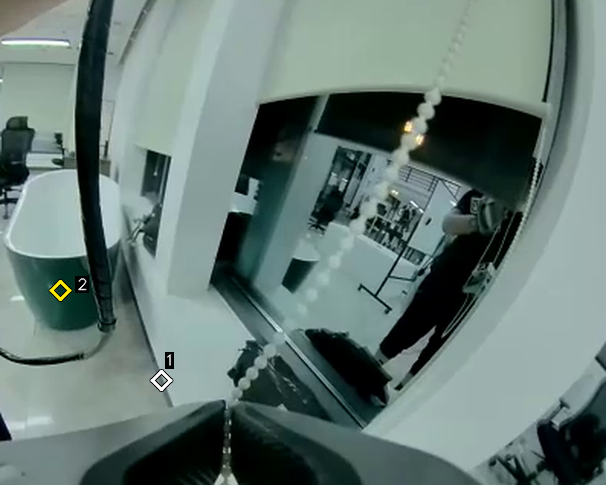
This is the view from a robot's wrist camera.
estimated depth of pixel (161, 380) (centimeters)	75.1
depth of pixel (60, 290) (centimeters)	60.1
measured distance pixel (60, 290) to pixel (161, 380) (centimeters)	61.3
